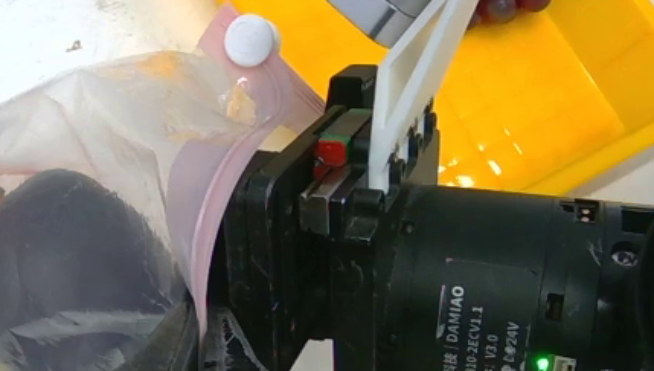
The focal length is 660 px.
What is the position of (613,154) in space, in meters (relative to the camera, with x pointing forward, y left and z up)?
(0.435, -0.173, 0.017)

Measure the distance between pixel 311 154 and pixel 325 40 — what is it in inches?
12.92

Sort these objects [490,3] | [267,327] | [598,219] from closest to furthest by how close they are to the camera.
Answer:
[267,327], [598,219], [490,3]

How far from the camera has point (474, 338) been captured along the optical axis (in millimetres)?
158

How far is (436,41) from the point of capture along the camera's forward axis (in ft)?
0.485

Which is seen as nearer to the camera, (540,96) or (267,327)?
(267,327)

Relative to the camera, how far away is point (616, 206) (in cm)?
16.5

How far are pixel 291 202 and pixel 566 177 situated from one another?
31.9 cm

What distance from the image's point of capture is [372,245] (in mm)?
144

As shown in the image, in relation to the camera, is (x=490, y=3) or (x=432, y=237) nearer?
(x=432, y=237)

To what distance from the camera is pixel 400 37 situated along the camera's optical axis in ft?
0.491

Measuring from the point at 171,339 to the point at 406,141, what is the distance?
0.271ft

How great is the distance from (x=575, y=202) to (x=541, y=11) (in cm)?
38.5

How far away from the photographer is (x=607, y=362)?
152mm

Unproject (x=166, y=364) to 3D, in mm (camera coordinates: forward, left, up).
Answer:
(100, 25, -28)

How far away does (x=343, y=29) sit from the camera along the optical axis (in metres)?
0.472

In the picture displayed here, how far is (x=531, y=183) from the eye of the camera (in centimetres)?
46.6

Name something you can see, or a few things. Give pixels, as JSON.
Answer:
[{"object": "zip-top bag", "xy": [43, 129]}]
